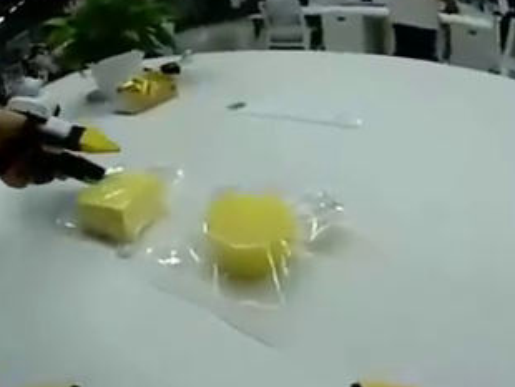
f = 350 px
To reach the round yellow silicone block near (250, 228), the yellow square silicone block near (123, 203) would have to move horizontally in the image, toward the right.
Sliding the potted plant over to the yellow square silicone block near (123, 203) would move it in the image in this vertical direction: down.
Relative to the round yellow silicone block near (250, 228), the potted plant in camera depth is farther.
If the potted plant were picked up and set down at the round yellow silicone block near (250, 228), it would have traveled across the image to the right.
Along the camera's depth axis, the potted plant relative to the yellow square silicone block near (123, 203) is farther.
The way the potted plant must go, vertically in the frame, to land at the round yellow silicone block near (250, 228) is down.
